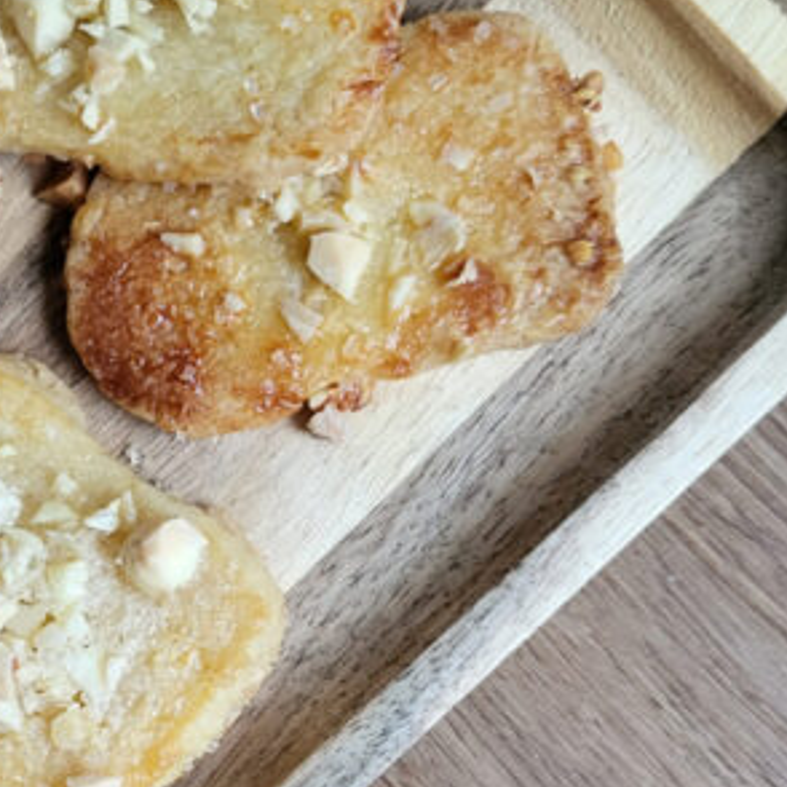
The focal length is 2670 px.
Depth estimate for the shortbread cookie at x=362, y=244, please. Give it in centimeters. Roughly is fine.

28 centimeters

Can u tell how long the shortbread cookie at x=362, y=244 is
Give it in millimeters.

59 millimeters

